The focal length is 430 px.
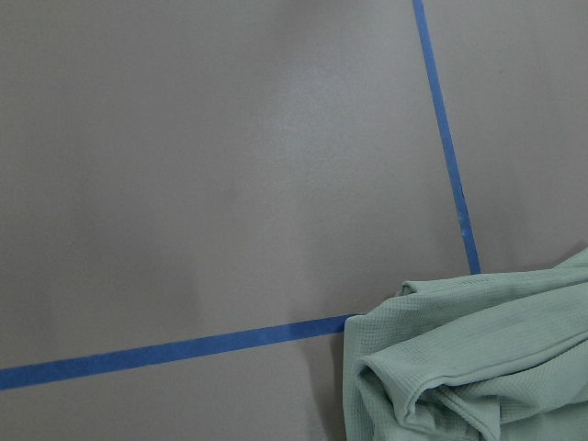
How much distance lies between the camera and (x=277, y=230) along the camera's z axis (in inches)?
10.71

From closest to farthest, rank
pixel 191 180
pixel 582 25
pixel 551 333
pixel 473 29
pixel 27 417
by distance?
pixel 27 417 → pixel 191 180 → pixel 551 333 → pixel 473 29 → pixel 582 25

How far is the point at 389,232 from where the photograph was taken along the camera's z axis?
0.977 ft

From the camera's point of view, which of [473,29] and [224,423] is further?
[473,29]

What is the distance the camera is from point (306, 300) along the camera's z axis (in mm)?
268

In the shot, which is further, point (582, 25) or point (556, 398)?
point (582, 25)

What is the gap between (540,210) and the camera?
0.349m

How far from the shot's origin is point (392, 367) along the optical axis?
0.244m

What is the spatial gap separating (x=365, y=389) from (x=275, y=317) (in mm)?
67

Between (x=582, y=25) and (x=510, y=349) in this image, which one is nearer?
(x=510, y=349)

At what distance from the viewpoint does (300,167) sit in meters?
0.287

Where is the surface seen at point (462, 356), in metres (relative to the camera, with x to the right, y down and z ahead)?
(0.102, 0.081, 0.259)

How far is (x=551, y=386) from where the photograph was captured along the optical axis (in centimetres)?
26.4

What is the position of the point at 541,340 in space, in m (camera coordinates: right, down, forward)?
(0.164, 0.078, 0.283)

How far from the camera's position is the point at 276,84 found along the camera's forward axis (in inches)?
11.57

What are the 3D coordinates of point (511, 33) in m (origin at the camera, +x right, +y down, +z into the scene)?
(0.195, -0.171, 0.383)

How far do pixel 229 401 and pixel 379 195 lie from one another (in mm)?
167

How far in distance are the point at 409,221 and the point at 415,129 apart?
0.243 feet

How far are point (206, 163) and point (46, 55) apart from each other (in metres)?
0.110

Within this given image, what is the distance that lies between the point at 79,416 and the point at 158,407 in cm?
3.8

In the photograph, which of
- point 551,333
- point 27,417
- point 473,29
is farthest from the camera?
point 473,29

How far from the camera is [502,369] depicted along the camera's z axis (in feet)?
0.851

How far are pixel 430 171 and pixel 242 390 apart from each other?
0.667 ft
